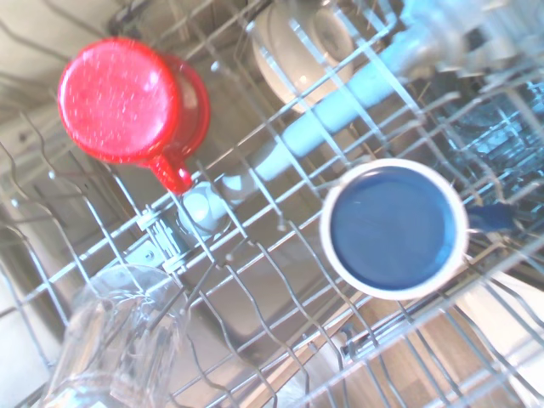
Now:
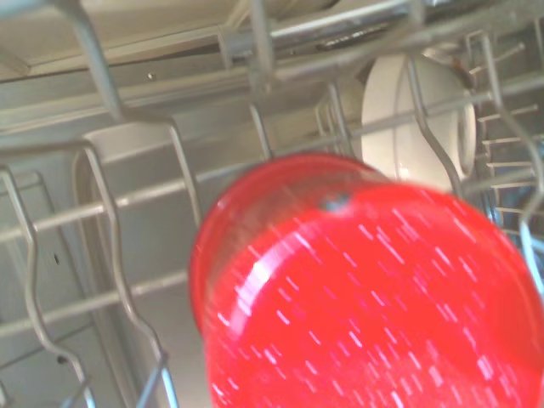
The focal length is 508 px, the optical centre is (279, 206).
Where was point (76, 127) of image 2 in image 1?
hidden
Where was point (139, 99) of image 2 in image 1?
hidden
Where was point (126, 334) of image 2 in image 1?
hidden
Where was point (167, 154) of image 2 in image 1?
hidden
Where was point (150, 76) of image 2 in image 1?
hidden
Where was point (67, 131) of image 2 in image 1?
hidden
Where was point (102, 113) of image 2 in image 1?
hidden
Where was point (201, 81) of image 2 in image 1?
hidden
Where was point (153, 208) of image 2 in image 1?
hidden
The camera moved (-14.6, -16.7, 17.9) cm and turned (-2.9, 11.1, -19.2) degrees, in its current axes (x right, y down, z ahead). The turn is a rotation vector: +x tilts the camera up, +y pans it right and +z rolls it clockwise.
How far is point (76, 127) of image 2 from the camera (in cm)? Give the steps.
In image 1: hidden, so can't triangulate
Depth by eye ≈ 35.2 cm
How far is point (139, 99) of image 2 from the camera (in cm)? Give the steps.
In image 1: hidden, so can't triangulate
Depth by eye ≈ 38.1 cm
